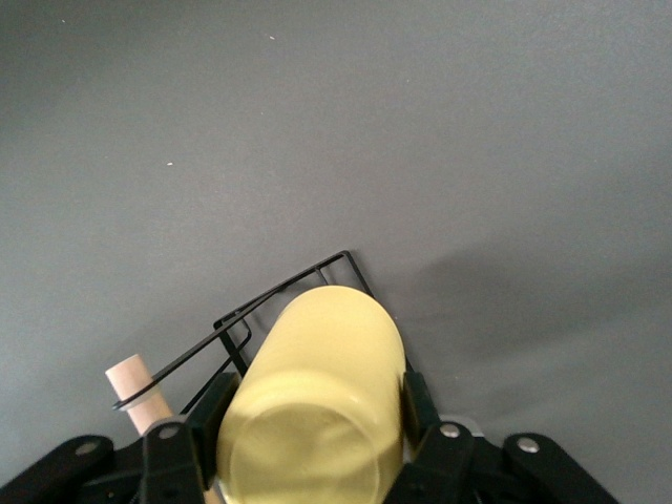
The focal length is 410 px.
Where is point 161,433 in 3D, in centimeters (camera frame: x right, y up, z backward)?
(-5.0, -5.1, -11.3)

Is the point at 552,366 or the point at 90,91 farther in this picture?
the point at 90,91

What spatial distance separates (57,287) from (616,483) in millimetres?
506

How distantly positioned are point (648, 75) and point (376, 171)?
0.187 m

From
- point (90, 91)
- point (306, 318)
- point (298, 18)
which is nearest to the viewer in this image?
point (306, 318)

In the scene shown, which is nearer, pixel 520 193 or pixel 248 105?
pixel 520 193

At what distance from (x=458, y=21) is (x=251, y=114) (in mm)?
165

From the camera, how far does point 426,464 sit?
0.308 feet

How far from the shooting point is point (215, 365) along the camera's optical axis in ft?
1.177

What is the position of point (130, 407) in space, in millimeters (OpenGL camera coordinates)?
(-84, -62, -162)

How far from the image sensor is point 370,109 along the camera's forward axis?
300 millimetres

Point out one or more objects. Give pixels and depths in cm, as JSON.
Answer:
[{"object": "yellow cup", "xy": [314, 405], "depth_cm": 11.7}]

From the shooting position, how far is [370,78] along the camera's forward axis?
0.974 ft

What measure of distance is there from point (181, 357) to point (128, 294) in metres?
0.079

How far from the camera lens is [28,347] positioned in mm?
399

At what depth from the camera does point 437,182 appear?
29.9cm

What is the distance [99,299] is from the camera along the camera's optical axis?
374 millimetres

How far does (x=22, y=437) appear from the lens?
41.9 cm
